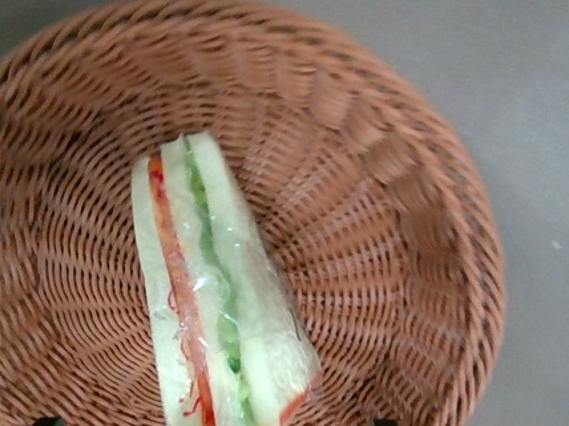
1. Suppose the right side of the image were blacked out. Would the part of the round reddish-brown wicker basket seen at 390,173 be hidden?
yes
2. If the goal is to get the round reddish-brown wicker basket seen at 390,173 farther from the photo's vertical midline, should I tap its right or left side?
left
